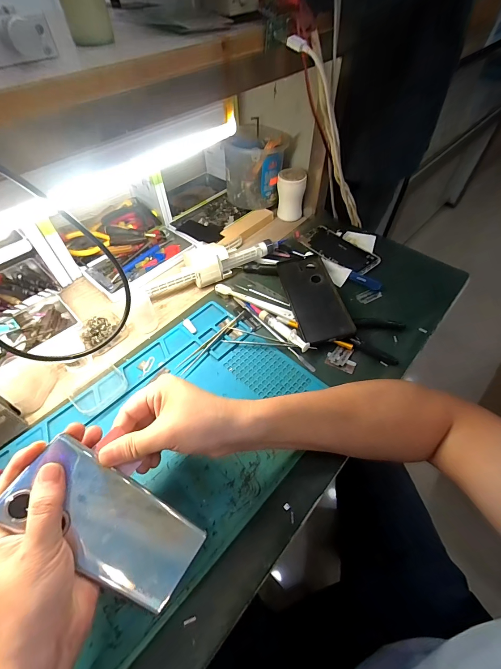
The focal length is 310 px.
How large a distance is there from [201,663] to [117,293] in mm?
444

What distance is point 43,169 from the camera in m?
0.25

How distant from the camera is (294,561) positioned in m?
0.87

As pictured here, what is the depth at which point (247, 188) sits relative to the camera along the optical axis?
586 millimetres

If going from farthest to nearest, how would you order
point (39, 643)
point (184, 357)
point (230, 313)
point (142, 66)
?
point (230, 313)
point (184, 357)
point (142, 66)
point (39, 643)

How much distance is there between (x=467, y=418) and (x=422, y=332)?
0.553 ft

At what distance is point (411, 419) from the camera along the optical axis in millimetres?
299

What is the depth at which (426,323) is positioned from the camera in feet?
1.83

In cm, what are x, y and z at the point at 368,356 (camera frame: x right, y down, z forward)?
(16.0, 3.0, 41.6)

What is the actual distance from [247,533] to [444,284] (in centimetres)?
45.3

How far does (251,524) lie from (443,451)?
0.663 ft

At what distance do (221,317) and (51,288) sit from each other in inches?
11.01

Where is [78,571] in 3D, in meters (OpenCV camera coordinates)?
(-0.134, 0.184, 0.239)

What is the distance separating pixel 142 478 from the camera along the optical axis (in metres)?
0.33

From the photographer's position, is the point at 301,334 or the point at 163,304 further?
the point at 163,304

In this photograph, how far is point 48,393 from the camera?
392 millimetres

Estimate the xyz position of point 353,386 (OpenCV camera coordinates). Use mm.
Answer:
(107, 54, 317)

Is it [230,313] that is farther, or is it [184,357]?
[230,313]

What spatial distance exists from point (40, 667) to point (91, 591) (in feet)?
0.15

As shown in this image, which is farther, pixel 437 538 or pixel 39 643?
pixel 437 538

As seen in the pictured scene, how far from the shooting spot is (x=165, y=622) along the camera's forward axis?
0.26 m

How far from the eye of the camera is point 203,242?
0.55 metres

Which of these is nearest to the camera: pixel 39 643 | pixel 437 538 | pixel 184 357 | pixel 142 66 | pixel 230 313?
pixel 39 643
